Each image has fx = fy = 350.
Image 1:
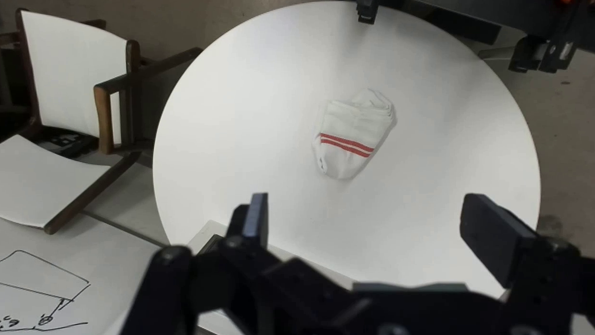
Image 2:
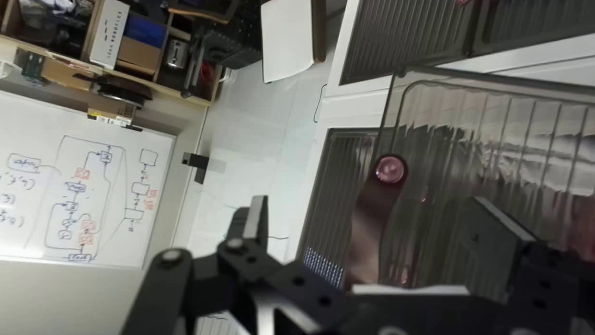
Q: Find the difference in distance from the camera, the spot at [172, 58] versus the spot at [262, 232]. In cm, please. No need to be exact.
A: 218 cm.
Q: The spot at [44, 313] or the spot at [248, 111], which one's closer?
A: The spot at [248, 111].
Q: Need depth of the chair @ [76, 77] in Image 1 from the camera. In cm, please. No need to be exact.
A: 137 cm.
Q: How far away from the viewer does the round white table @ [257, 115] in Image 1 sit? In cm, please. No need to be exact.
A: 87 cm.
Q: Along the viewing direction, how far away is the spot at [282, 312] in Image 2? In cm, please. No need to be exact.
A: 9 cm.
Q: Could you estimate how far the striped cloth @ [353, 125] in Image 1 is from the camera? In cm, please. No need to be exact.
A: 79 cm.
